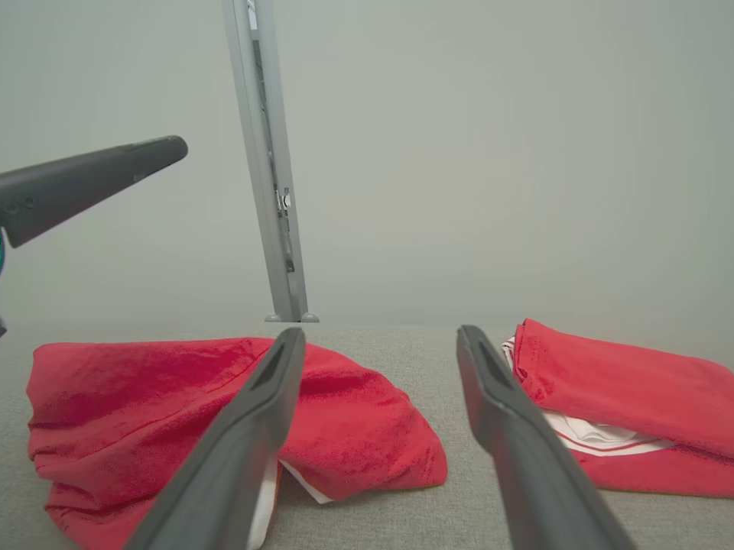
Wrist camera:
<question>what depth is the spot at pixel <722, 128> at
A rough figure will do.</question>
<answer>Depth: 58 centimeters.</answer>
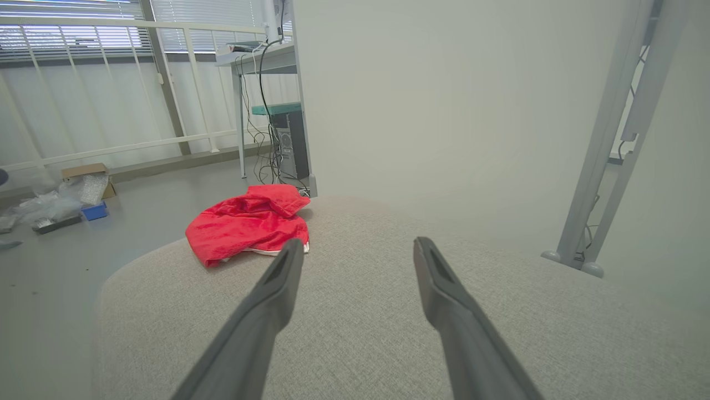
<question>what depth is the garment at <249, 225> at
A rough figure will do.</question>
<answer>Depth: 42 centimeters.</answer>
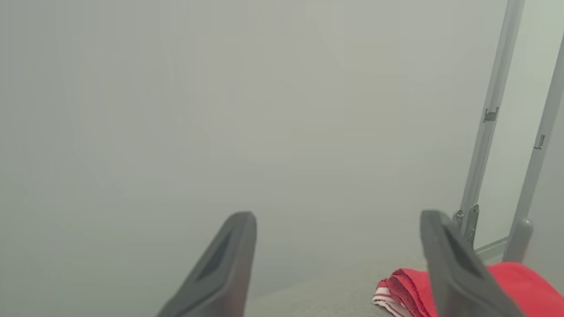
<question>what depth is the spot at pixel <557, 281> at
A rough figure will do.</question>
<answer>Depth: 85 centimeters.</answer>
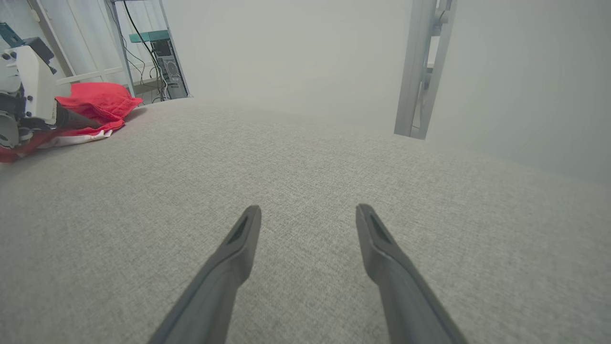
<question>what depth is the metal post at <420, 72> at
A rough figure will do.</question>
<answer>Depth: 48 centimeters.</answer>
